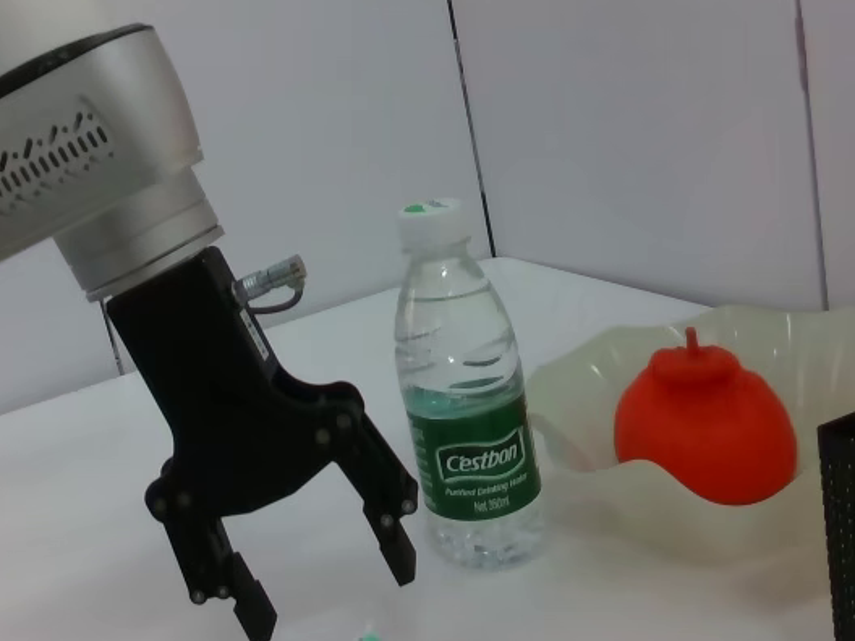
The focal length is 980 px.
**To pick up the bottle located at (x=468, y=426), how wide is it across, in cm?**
About 5.8 cm

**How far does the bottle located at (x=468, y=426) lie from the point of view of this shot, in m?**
About 0.455 m

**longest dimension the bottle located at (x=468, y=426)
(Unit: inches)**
About 7.0 in

